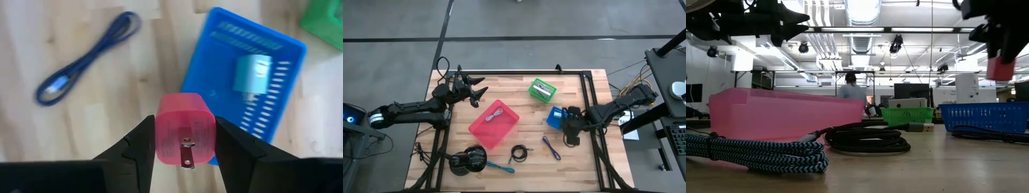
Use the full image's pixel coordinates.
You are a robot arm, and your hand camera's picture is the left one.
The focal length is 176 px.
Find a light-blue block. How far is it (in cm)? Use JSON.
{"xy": [252, 73], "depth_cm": 19.4}
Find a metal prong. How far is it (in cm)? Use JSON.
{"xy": [186, 153], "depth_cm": 8.8}
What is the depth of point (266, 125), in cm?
20.1
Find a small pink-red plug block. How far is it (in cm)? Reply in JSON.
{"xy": [184, 135], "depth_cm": 9.2}
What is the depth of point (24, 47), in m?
0.205
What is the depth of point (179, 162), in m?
0.097
